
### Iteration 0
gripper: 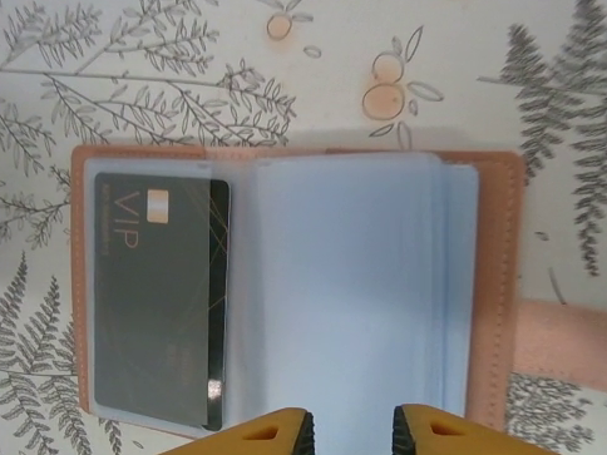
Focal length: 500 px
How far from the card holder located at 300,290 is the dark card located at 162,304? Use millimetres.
53mm

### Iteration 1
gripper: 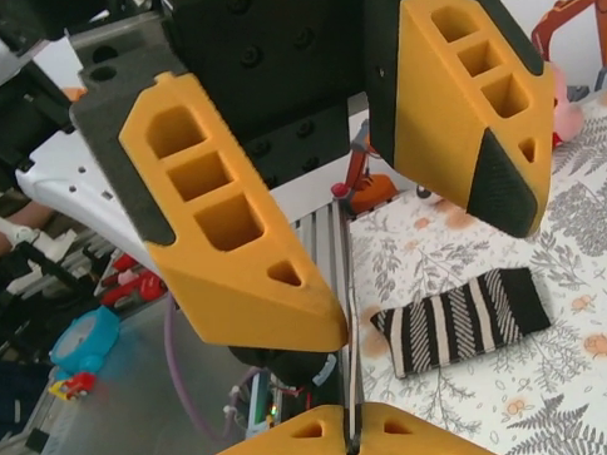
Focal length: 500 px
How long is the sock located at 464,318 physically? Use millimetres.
146mm
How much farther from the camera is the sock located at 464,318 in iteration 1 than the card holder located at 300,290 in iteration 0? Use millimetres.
312mm
